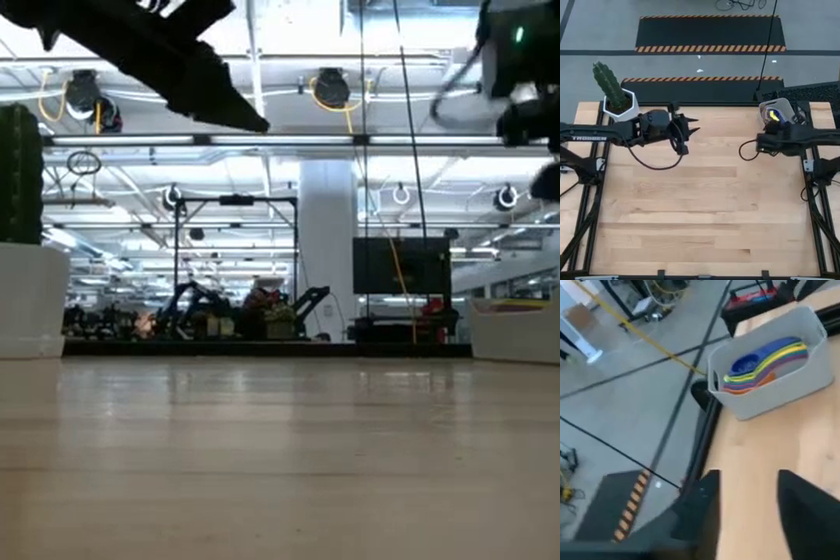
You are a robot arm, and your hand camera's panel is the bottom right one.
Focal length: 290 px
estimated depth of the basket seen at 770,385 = 447mm
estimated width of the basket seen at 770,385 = 189mm
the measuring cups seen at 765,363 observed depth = 458mm
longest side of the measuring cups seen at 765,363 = 150mm
